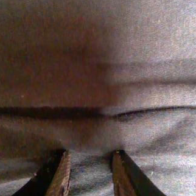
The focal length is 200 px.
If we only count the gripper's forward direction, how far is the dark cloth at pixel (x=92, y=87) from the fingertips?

0.006 m

